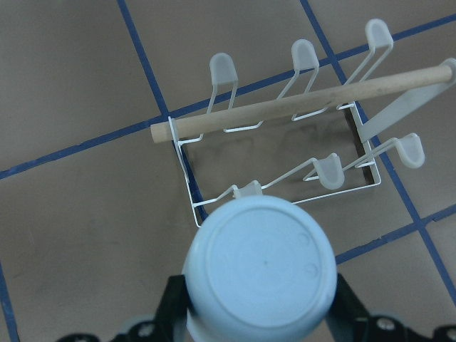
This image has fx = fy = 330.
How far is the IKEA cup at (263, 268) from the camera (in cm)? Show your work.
True size ≈ 6.4 cm
Edges: (183, 268), (336, 268)
Size in the image = 336 − 183 = 153 px
Distance from the camera = focal length × true size ÷ size in the image = 330 × 6.4 ÷ 153 = 13.8 cm
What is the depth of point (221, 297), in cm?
12.6
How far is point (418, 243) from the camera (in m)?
0.399
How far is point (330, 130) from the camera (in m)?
0.424
